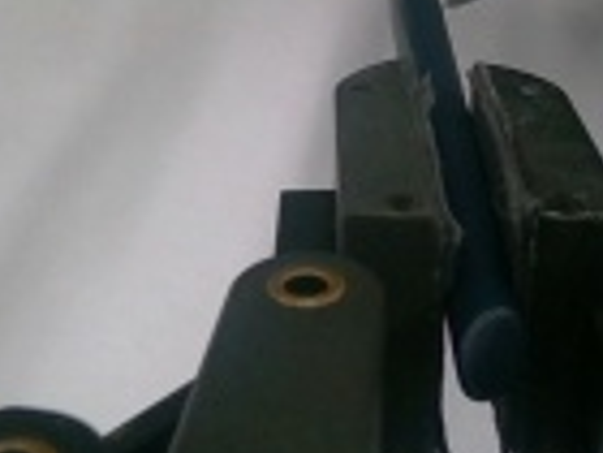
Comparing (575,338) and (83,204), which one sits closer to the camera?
(575,338)

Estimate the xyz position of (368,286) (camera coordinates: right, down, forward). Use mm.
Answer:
(5, 5, 76)

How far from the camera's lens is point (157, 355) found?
0.192 meters

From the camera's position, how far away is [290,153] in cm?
24.3

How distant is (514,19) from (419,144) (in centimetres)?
24.7

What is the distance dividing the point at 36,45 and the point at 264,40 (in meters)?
0.065

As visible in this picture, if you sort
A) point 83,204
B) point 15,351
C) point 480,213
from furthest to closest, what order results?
point 83,204 > point 15,351 > point 480,213

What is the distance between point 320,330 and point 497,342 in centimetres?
1.9

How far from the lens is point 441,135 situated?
102 mm

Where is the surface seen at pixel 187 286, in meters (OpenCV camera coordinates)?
(-0.024, 0.013, 0.205)

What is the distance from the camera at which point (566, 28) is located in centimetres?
32.9

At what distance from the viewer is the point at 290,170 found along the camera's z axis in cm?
23.9

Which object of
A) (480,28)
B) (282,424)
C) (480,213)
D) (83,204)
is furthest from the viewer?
(480,28)

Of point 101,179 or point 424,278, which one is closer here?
point 424,278

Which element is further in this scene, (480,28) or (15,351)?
(480,28)

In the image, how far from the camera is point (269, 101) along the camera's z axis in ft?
0.832

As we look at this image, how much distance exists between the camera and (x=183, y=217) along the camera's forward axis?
0.714 ft

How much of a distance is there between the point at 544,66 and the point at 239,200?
13.5cm

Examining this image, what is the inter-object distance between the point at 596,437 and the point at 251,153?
16.2 cm

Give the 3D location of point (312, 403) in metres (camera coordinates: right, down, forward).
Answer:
(0.001, 0.012, 0.064)

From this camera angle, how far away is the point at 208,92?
248mm

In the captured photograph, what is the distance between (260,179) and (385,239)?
155 mm

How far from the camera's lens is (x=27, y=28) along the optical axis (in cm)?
24.2
